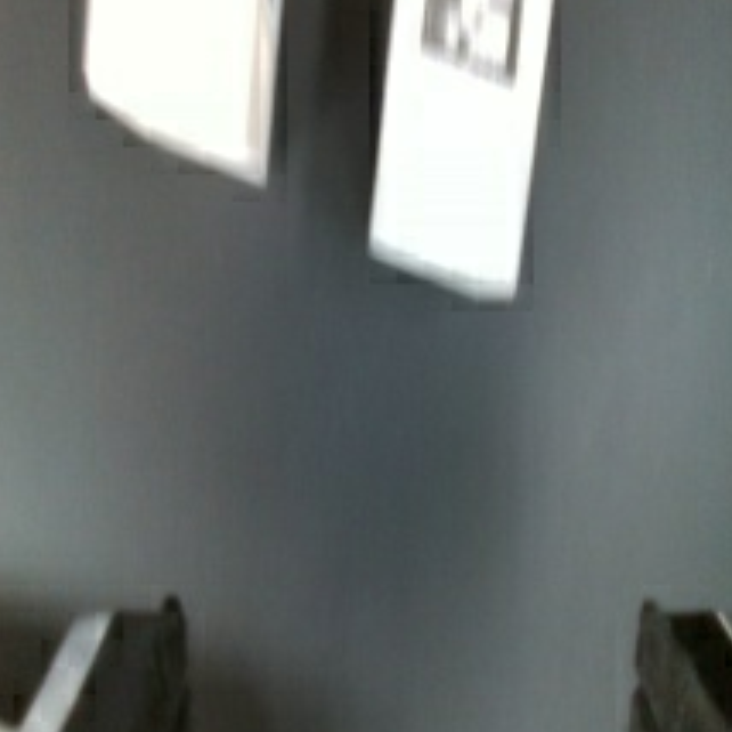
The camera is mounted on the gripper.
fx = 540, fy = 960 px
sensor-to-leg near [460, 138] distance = 4.1 in
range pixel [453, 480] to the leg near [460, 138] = 2.2 in
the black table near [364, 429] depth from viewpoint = 5.6 in
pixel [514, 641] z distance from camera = 5.8 in
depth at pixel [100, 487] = 5.5 in
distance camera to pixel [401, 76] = 4.1 in
